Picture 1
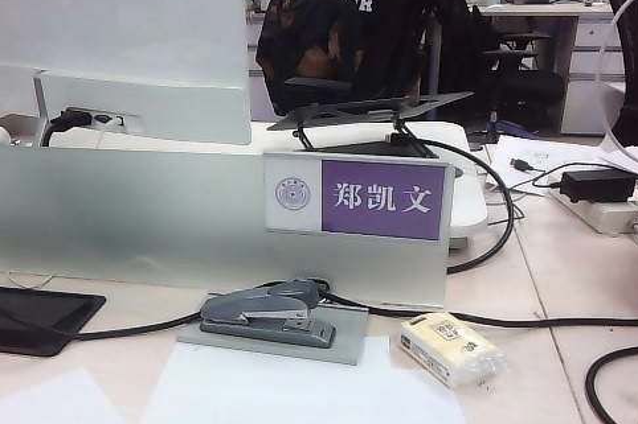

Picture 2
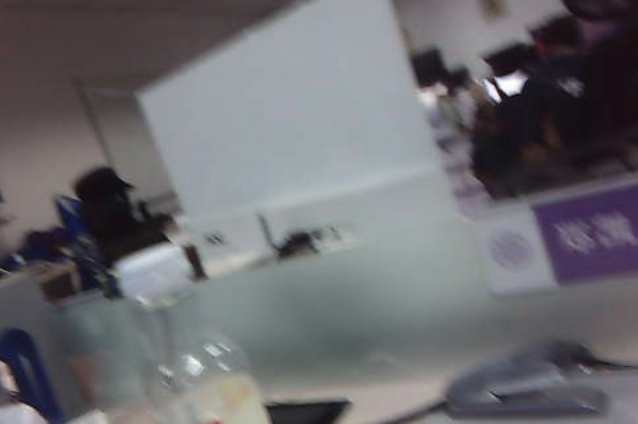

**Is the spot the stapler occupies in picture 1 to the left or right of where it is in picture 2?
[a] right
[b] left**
b

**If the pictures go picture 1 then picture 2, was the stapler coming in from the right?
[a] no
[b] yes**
a

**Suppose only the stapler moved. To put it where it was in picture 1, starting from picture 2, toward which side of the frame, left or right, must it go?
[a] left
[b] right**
a

